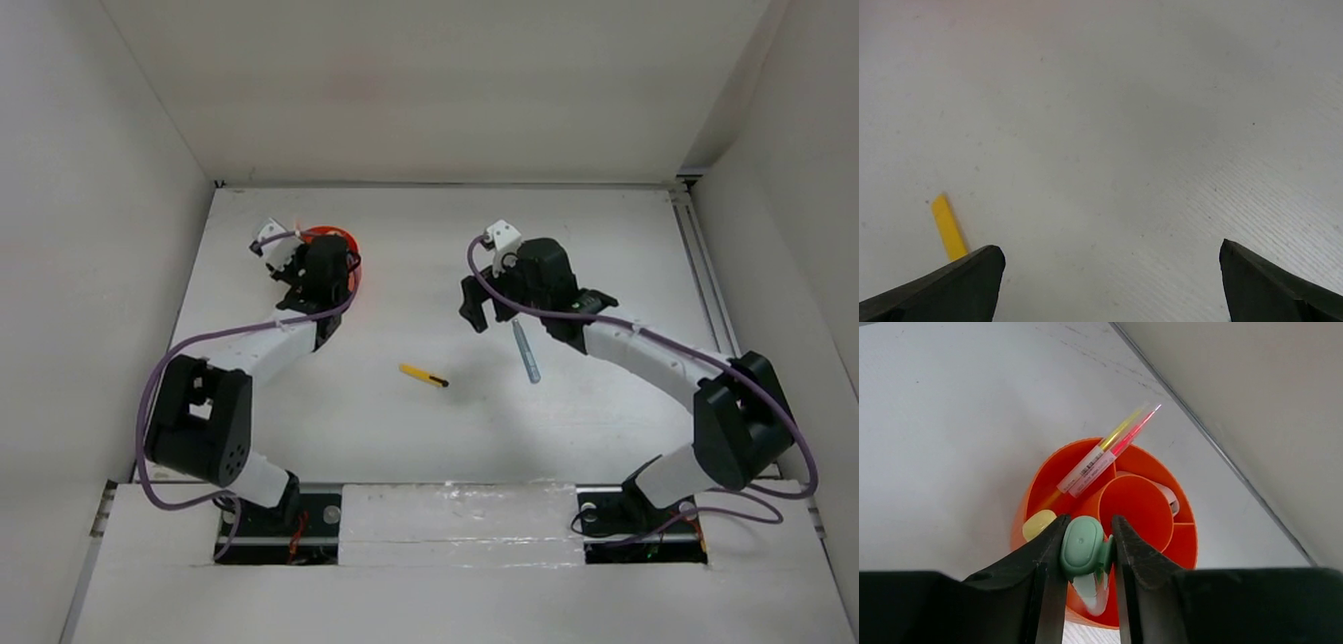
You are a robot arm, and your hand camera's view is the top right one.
- What distance along the pointing axis separates the jaws from the yellow pen at pixel [949, 227]? Roughly is fine.
- Close to 95 millimeters.
- How far is the yellow pen at pixel [949, 227] laterally from where the fingertips are? Roughly is fine.
- 130 millimeters to the left.
